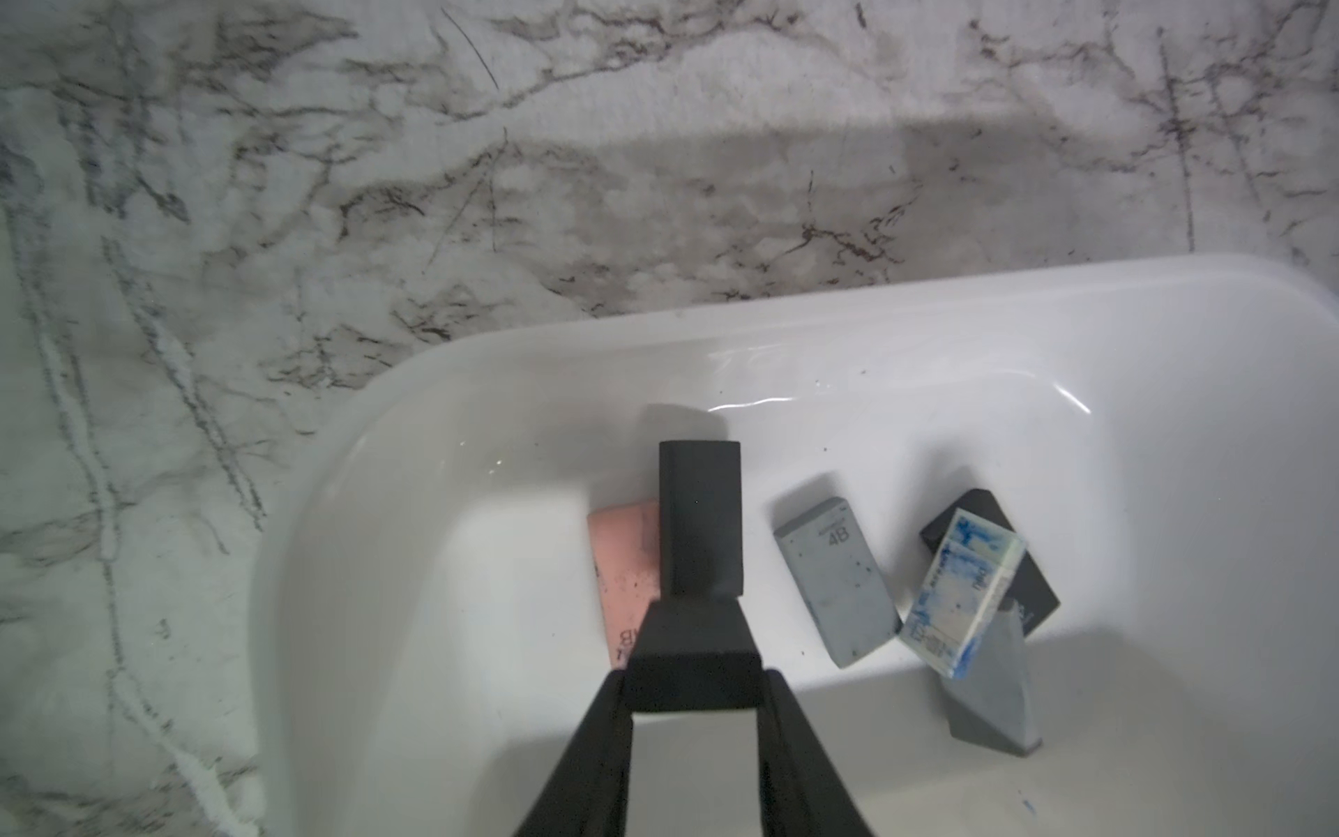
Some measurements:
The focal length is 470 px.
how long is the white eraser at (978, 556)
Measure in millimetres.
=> 43
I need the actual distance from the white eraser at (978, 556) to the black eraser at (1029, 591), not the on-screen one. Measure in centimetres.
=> 2.9
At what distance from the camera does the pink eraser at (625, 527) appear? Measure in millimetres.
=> 138
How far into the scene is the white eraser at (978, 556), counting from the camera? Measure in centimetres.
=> 13.9
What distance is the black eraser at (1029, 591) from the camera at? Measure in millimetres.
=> 150
